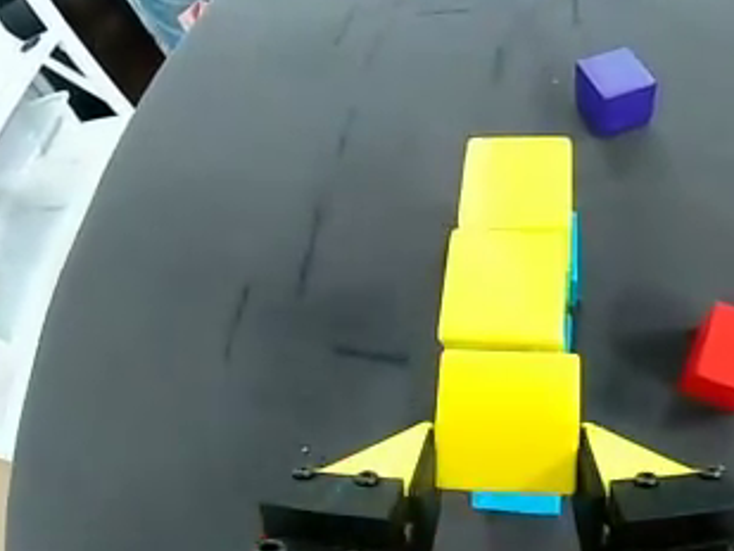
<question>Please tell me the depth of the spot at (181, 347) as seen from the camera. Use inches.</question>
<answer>10.3 in.</answer>
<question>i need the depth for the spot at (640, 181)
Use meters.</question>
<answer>0.210 m.</answer>
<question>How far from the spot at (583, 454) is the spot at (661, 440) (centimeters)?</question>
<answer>10.2 cm.</answer>
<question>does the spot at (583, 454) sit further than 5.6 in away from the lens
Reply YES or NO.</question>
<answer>NO.</answer>
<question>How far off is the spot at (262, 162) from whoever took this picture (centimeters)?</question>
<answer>29.8 cm.</answer>
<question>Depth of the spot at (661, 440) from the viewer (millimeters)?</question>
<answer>164 mm.</answer>
